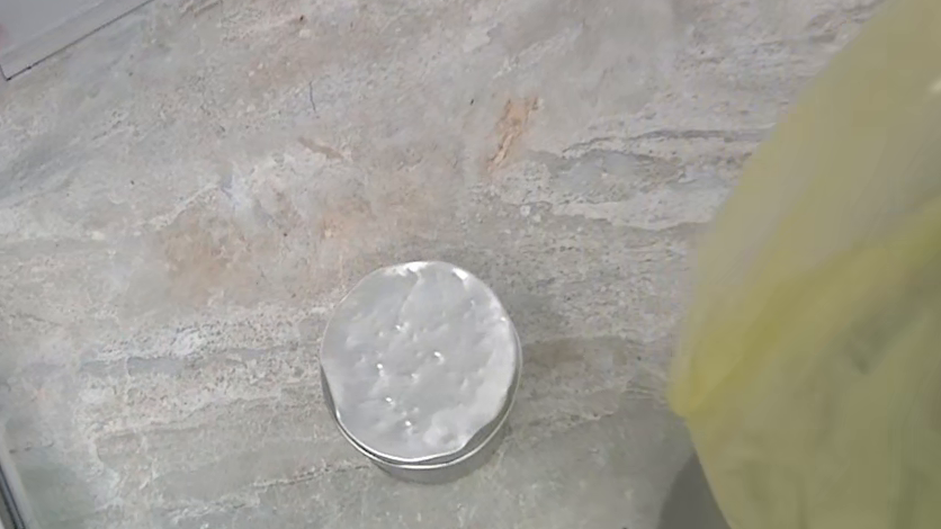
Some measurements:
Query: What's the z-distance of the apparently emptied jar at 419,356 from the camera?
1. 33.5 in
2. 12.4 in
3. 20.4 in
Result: 2
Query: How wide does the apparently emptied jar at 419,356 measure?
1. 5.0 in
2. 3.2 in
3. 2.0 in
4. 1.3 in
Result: 2
